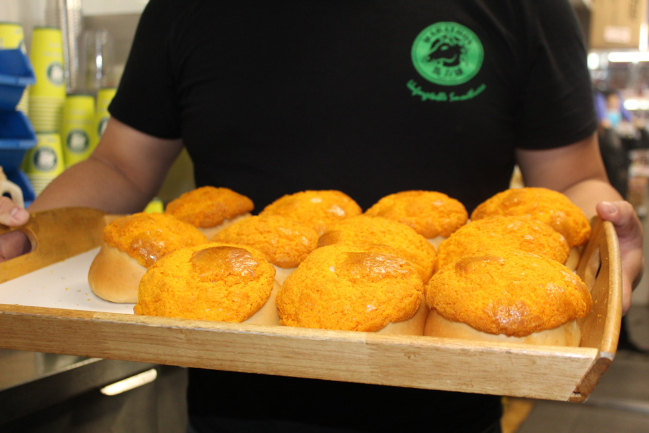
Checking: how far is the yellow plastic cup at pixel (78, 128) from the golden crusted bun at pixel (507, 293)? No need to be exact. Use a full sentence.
A straight line from the yellow plastic cup at pixel (78, 128) to the golden crusted bun at pixel (507, 293) would be 59 cm long.
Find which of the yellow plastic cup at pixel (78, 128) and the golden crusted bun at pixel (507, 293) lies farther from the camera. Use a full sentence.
Measured from the camera, the farther of the yellow plastic cup at pixel (78, 128) and the golden crusted bun at pixel (507, 293) is the yellow plastic cup.
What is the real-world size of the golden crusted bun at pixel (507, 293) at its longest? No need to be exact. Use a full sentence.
From one end to the other, the golden crusted bun at pixel (507, 293) is roughly 10 cm.
